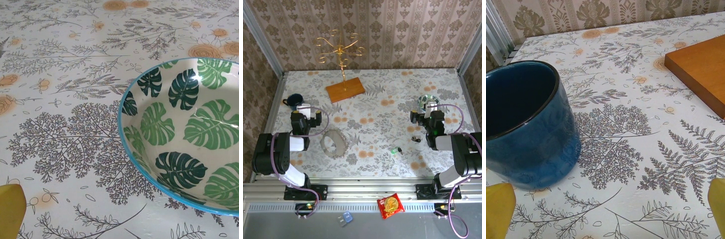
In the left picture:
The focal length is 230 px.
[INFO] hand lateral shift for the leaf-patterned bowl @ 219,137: 6.8 centimetres to the right
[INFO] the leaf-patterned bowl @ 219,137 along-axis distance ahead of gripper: 8.4 centimetres
